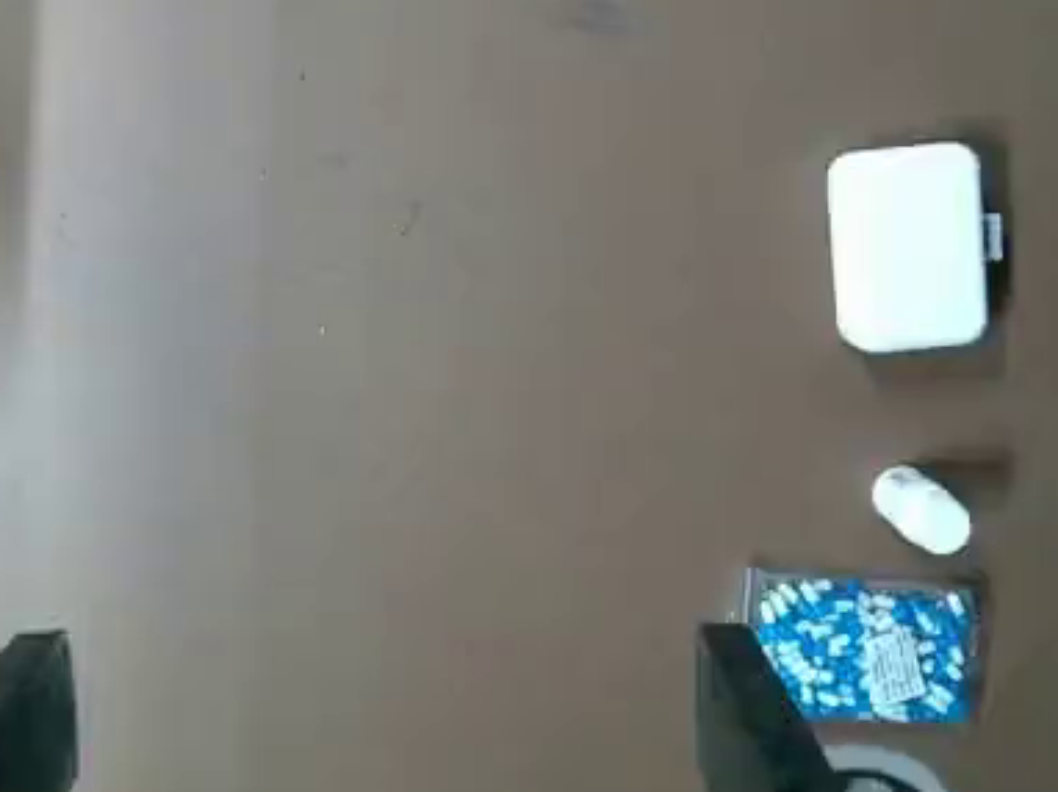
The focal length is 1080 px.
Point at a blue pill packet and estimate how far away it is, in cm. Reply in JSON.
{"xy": [865, 646], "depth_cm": 61.4}
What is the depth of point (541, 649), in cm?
62.6
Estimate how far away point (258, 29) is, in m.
0.589
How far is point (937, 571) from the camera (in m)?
0.620
